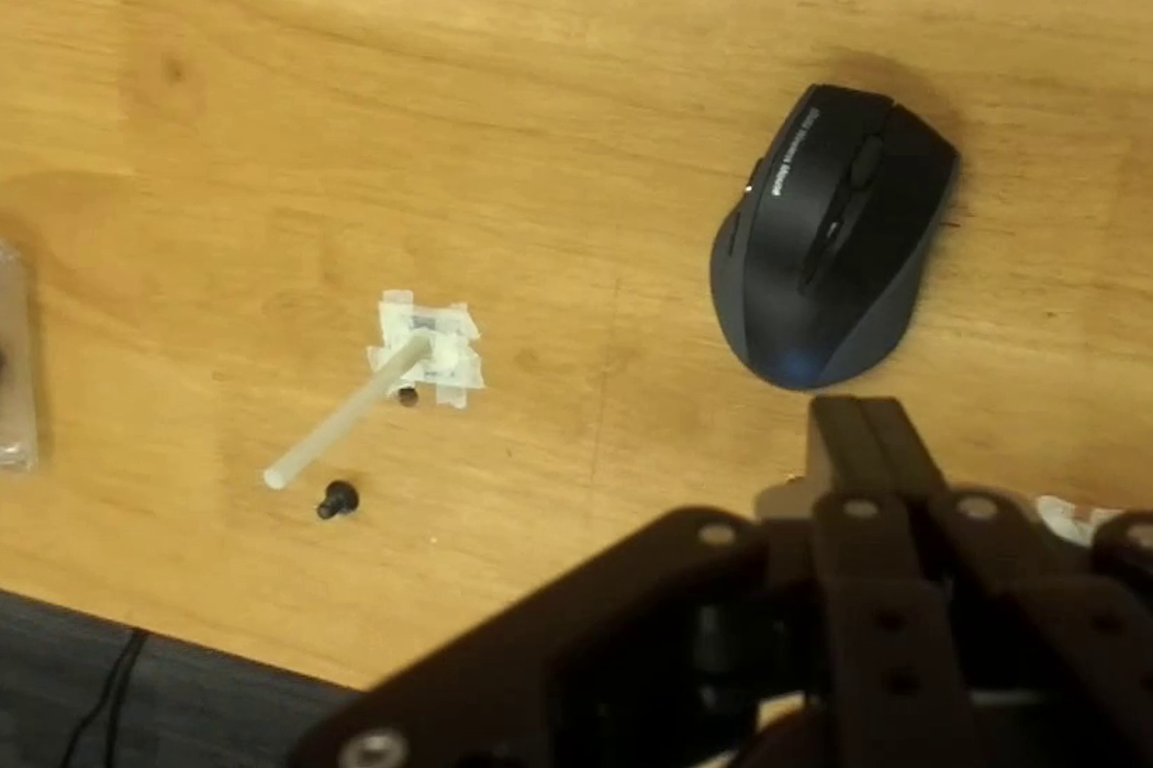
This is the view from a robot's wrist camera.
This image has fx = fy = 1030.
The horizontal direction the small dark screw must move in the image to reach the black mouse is right.
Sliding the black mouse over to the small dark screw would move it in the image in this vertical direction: down.
